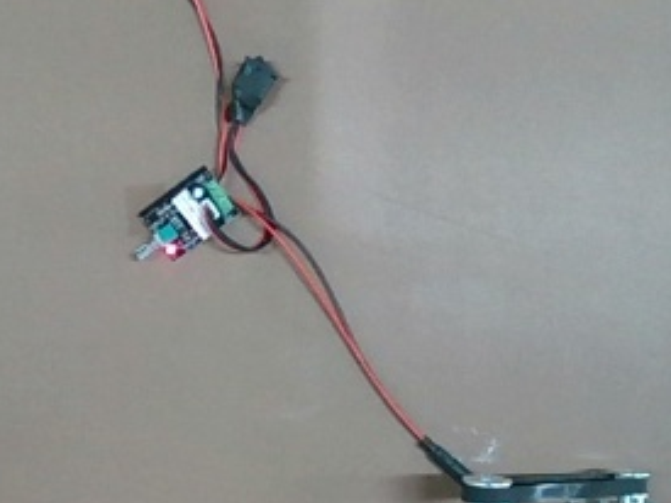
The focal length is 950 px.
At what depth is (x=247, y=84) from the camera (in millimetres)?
568

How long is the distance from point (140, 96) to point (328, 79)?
0.371 feet

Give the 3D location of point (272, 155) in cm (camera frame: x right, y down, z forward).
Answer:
(-3.9, -5.7, 58.1)

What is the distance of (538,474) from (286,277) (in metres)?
0.20

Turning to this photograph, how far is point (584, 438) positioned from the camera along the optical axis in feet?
2.00

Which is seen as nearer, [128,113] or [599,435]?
[128,113]

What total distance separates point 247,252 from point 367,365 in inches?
3.97

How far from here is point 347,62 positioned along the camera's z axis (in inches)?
23.27

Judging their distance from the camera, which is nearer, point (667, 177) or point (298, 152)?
point (298, 152)

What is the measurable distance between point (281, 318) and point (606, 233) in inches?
8.33

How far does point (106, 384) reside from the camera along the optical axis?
559 millimetres

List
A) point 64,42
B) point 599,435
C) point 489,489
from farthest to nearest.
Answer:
1. point 599,435
2. point 64,42
3. point 489,489

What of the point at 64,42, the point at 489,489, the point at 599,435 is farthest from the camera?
the point at 599,435

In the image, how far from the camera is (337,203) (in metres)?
0.59

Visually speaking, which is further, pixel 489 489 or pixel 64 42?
pixel 64 42

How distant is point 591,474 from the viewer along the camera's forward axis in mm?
596

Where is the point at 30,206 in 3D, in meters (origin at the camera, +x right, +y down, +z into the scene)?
(-0.181, -0.027, 0.555)

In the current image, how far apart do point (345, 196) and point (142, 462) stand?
204 millimetres

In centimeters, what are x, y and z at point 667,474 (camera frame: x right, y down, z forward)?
(21.4, 14.5, 61.7)

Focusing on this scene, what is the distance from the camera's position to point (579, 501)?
55.6 centimetres

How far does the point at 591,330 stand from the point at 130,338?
11.38 inches

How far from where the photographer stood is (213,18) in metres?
0.58

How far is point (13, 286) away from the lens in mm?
552
